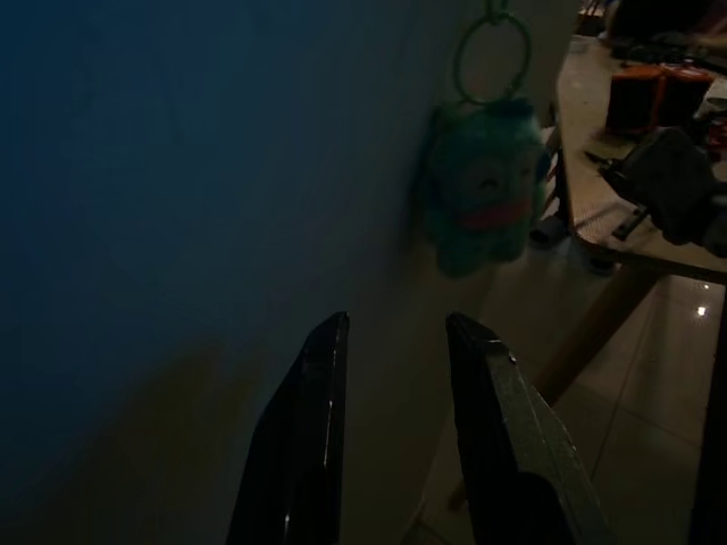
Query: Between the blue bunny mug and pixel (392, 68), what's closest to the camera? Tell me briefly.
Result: I can't see the blue bunny mug here.
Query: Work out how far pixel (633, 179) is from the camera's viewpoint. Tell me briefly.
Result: Around 0.394 m.
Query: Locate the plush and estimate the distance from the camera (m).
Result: (483, 204), 0.258 m
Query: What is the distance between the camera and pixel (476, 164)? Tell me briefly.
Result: Close to 0.243 m.
